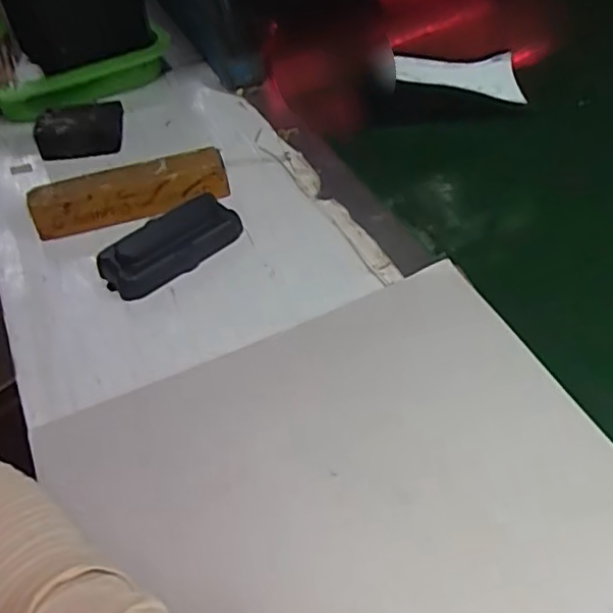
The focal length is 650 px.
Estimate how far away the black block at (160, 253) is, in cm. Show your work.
Edge pixels: (106, 286), (235, 212)
Physical span ≈ 11.4 cm
Span in pixels = √((235 - 106)² + (286 - 212)²) = 149 px
Depth = focal length × physical span / span in pixels = 650 × 11.4 / 149 = 49.7 cm
